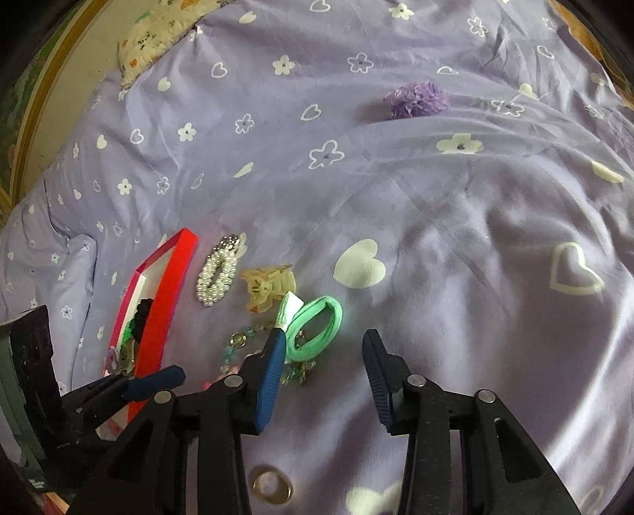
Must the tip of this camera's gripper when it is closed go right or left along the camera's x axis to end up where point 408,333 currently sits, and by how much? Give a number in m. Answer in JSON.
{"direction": "right", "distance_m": 0.045}

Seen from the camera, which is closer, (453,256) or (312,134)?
(453,256)

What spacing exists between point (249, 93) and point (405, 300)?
1.553 ft

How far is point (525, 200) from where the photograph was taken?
116mm

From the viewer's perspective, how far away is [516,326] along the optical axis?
8.9 centimetres

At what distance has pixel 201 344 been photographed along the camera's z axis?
0.648 feet

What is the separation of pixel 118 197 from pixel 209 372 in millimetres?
599

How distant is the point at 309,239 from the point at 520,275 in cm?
15.5

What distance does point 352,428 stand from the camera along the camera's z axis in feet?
0.34

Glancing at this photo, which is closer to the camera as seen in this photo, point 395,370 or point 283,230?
point 395,370

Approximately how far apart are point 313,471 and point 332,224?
0.17m

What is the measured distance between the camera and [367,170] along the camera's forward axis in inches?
7.97

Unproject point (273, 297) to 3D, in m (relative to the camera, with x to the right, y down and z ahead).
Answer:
(-0.035, 0.018, 0.171)

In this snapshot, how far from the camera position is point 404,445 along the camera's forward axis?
0.284 ft

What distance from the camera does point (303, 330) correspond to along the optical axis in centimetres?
15.3

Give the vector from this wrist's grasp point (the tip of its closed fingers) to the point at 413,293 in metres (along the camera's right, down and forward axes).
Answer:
(0.051, -0.024, 0.003)

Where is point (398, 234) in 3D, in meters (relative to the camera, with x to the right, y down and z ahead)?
(0.052, -0.025, 0.159)

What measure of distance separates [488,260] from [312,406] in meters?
0.13

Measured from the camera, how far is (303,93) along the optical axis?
34.9cm

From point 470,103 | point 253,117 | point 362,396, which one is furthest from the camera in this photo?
point 253,117

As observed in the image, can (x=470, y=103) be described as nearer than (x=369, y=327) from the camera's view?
No

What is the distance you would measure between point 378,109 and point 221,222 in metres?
0.26

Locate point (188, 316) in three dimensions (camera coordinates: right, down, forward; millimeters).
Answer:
(-145, 48, 232)

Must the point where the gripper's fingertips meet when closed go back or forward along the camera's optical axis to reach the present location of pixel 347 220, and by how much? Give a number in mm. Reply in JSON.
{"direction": "forward", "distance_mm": 56}

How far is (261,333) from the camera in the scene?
0.558ft

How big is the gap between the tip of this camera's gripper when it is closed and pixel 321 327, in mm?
20

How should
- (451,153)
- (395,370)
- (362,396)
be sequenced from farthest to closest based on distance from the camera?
(451,153), (362,396), (395,370)
